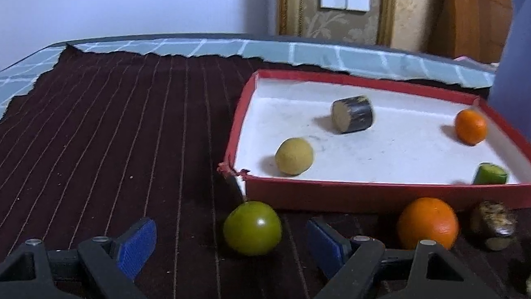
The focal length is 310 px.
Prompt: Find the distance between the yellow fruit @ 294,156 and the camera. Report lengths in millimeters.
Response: 224

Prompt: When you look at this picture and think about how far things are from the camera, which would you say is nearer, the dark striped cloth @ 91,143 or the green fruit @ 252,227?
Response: green fruit

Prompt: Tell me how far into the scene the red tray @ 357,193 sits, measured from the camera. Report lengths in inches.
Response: 7.3

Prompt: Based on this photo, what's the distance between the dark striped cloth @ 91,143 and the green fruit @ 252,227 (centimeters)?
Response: 20.0

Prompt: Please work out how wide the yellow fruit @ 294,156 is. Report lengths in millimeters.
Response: 31

